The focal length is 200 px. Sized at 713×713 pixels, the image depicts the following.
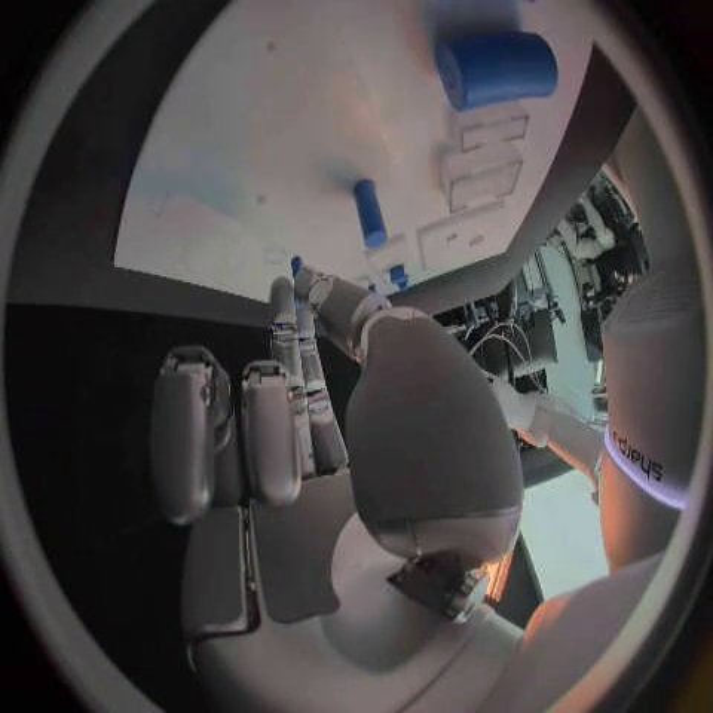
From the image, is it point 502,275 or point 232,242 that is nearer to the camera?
point 232,242

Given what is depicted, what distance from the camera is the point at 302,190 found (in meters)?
0.129

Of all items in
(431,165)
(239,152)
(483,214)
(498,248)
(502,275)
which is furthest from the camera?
(502,275)

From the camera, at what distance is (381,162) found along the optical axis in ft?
0.397

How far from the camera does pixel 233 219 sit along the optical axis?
0.131 m

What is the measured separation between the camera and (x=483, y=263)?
13.38 inches

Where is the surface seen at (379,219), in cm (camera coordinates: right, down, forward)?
(1.7, -7.2, 12.1)

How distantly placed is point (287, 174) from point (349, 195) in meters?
0.054

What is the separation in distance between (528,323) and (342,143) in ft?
5.822

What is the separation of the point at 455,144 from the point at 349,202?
0.095 metres

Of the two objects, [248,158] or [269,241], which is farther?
[269,241]

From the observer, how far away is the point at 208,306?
242mm

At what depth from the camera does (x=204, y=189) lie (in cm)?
9.6

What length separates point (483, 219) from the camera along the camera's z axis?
0.194 m

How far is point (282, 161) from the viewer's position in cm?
10.2

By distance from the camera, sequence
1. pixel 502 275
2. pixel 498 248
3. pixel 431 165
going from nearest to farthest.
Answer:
pixel 431 165
pixel 498 248
pixel 502 275

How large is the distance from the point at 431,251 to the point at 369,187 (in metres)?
0.161

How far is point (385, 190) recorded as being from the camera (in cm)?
14.8

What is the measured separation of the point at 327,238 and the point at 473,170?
14.4 centimetres

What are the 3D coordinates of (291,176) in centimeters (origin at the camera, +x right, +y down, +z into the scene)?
(-4.3, -10.0, 11.5)

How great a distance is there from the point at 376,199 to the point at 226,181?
105 mm

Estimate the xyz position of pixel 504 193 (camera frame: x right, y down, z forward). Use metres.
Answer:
(0.143, -0.122, 0.134)

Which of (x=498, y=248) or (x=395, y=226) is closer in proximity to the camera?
(x=395, y=226)
